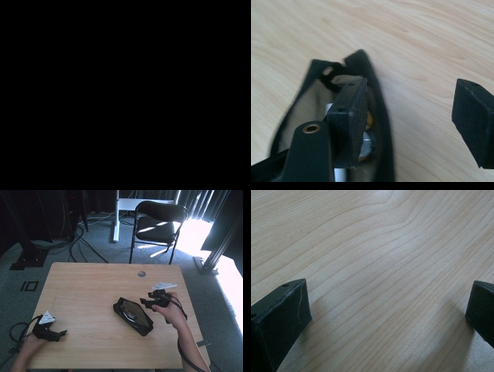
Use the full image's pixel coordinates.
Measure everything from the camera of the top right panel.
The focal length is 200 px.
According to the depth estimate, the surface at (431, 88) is 25.5 centimeters from the camera.
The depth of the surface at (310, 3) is 38.2 centimeters.
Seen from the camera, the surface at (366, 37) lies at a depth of 31.7 centimeters.
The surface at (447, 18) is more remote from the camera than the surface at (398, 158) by 9.8 centimeters.
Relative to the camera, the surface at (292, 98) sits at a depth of 27.9 centimeters.
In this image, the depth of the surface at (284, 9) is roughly 38.2 centimeters.
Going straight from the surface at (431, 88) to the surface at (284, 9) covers 31.3 centimeters.
